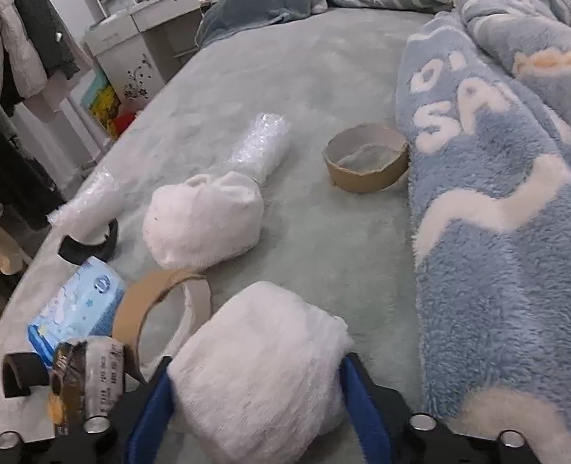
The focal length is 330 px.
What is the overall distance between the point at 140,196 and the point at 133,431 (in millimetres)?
227

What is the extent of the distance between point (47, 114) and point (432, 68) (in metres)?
1.382

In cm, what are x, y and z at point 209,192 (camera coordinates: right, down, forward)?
(-3.8, -2.0, 16.0)

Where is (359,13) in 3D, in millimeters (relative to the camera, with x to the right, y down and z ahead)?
(194, -553, 668)

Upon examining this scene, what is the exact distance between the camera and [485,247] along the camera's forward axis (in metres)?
0.109

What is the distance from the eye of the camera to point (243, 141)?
0.757 ft

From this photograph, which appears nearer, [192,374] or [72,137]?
[192,374]

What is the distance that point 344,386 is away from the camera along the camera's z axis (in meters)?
0.101

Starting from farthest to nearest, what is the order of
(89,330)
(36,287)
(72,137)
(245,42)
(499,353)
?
(72,137) > (245,42) > (36,287) > (89,330) > (499,353)

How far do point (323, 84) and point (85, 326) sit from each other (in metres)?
0.320

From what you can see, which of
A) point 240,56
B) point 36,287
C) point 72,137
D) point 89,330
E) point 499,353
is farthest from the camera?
point 72,137

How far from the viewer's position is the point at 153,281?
13.4cm

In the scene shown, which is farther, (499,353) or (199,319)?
(199,319)

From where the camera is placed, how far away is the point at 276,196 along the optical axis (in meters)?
0.208

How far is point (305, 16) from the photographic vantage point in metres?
0.750

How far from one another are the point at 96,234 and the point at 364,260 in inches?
8.23

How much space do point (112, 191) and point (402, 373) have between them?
245mm

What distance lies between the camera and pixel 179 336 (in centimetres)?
14.8

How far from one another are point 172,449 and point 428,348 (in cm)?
11.3

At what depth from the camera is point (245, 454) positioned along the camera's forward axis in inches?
3.36

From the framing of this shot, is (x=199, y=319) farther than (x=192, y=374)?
Yes

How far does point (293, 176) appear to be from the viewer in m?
0.219

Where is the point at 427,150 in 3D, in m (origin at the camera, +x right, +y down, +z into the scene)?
(0.080, -0.047, 0.168)
